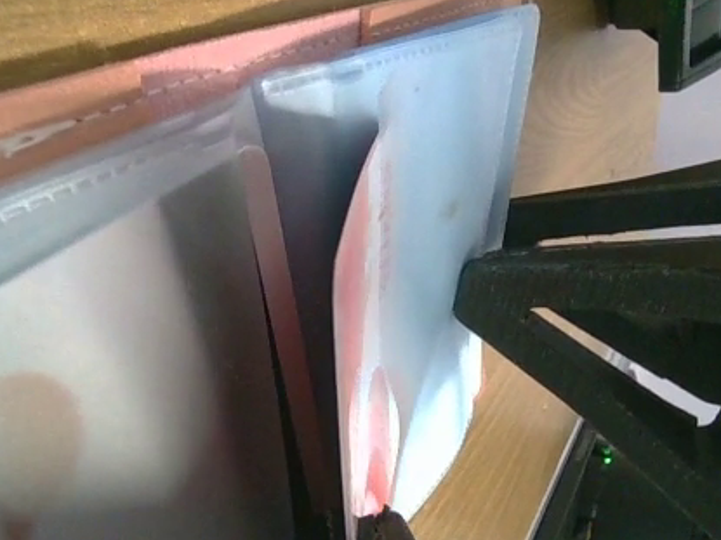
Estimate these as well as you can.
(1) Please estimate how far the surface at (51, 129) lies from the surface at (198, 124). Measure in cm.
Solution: I'd say 2cm.
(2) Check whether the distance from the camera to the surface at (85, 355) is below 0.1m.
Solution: yes
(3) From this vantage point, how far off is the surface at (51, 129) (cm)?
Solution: The camera is 6cm from the surface at (51, 129).
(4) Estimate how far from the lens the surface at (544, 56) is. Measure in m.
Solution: I'd estimate 0.21m.
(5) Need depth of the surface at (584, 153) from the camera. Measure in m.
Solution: About 0.29m.
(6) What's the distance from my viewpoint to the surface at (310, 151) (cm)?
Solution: 9cm.
